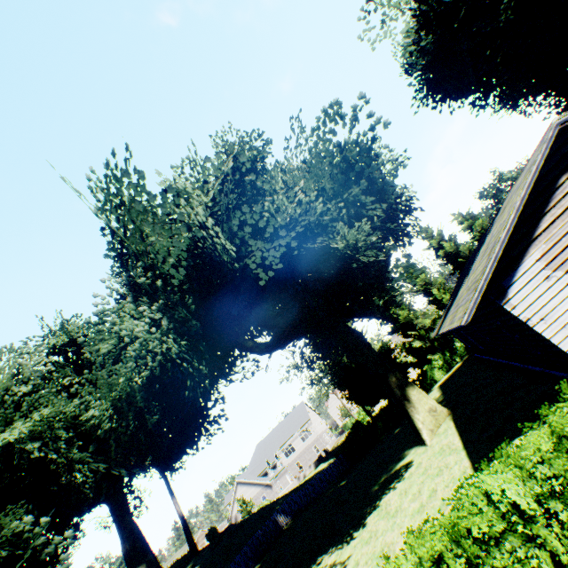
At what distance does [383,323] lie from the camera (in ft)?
114

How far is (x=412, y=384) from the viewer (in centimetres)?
1809

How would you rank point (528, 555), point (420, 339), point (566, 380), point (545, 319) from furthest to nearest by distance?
point (420, 339) → point (566, 380) → point (545, 319) → point (528, 555)

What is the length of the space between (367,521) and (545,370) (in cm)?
1026

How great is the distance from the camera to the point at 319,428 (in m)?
64.1

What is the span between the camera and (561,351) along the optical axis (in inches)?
321

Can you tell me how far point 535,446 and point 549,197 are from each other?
7961mm

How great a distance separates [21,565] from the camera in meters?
16.9

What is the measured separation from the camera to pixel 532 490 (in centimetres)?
430

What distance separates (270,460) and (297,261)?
196ft

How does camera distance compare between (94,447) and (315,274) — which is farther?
(94,447)

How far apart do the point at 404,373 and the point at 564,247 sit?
109ft

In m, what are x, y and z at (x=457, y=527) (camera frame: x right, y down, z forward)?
(2.77, 3.89, 4.54)

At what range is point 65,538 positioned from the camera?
27781mm

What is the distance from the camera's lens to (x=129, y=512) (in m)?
29.3

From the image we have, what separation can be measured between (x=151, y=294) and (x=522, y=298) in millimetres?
17746

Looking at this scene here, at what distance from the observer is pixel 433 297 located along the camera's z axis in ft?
111

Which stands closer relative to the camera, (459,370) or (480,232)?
(459,370)

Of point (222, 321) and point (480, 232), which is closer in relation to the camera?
point (222, 321)

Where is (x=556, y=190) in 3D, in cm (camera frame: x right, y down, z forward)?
(834, -287, 870)

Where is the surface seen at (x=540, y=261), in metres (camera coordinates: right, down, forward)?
(7.73, -0.68, 8.55)

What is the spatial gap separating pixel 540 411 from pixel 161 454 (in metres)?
32.3

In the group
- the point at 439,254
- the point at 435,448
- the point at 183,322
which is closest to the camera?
the point at 435,448
